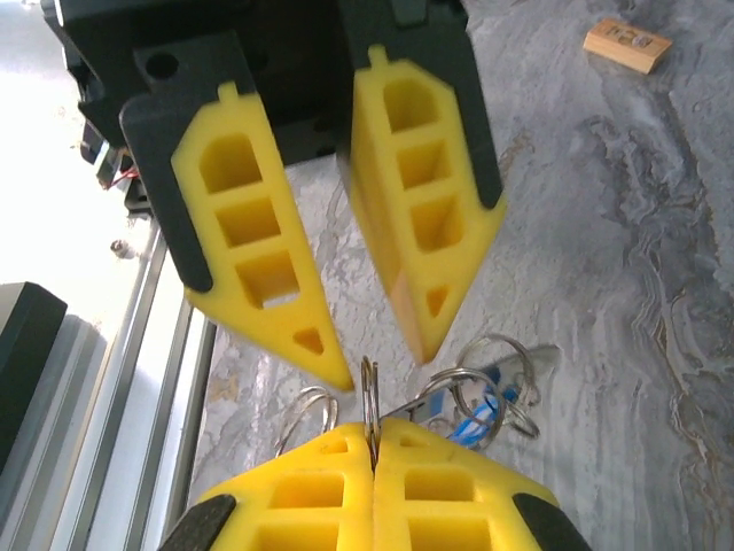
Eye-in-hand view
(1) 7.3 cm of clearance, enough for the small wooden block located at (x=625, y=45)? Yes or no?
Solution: Yes
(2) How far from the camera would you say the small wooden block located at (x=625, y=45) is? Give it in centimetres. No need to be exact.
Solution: 36 cm
